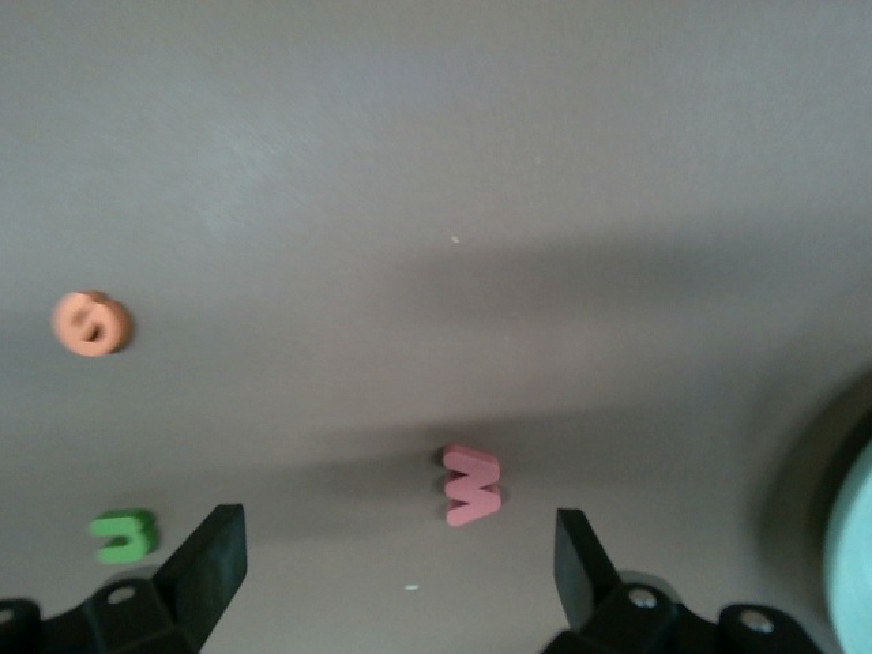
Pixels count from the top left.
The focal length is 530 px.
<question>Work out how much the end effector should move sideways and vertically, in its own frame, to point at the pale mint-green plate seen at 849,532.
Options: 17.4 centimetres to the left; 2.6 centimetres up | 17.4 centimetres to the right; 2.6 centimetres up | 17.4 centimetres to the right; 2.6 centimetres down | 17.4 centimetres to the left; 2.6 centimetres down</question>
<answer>17.4 centimetres to the right; 2.6 centimetres down</answer>
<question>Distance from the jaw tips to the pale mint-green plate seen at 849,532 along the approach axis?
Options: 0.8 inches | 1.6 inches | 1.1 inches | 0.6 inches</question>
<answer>1.6 inches</answer>
